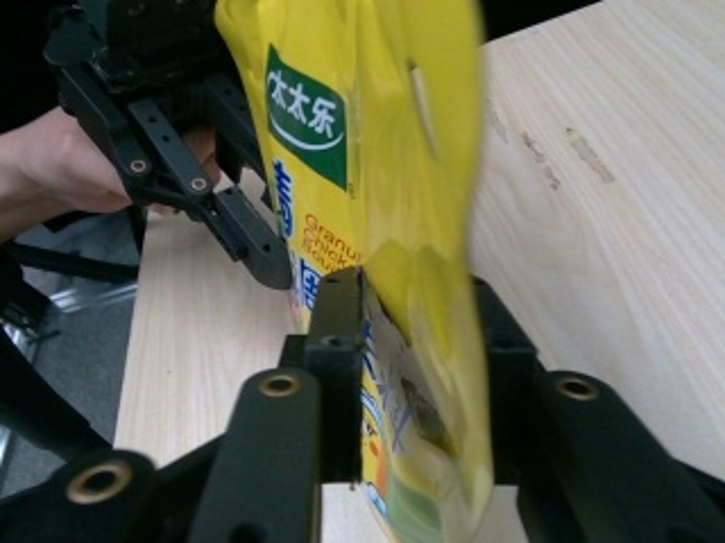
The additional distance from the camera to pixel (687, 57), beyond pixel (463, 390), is 9 in.
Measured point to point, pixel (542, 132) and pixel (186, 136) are 8 in apart.
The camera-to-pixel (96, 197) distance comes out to 11 in.
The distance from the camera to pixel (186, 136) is 9 in.
